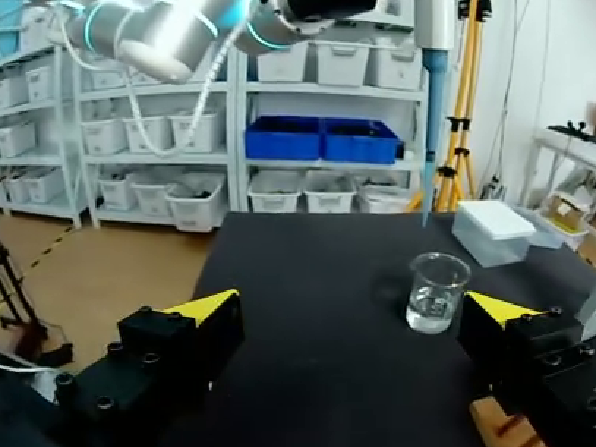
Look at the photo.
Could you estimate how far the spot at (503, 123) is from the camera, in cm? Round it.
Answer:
201
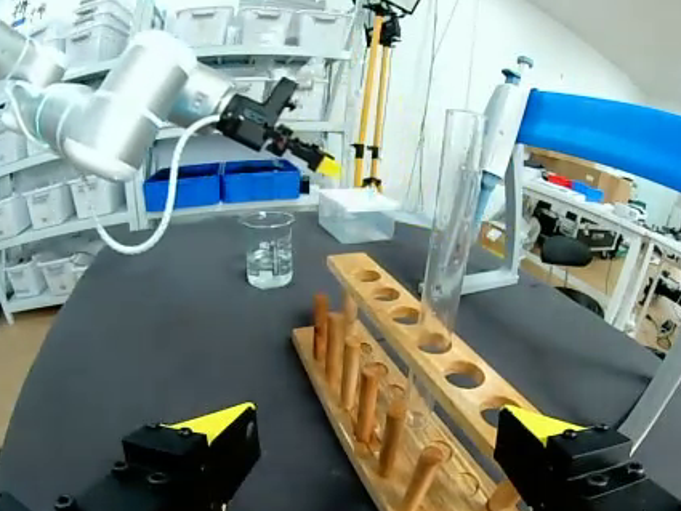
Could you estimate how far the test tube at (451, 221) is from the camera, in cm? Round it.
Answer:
16
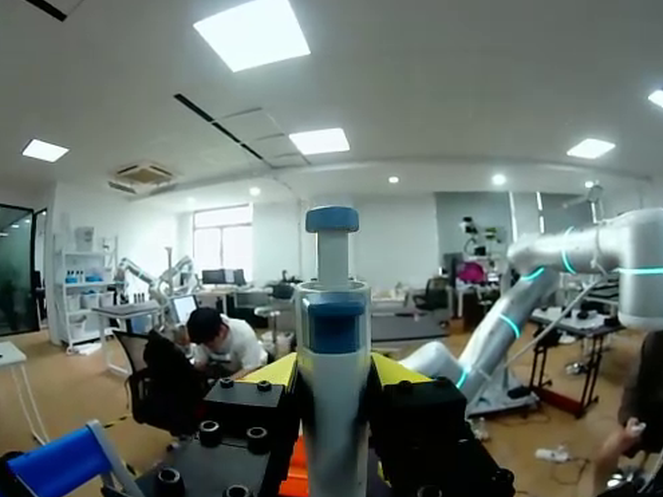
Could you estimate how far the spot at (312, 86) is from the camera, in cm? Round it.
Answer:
203
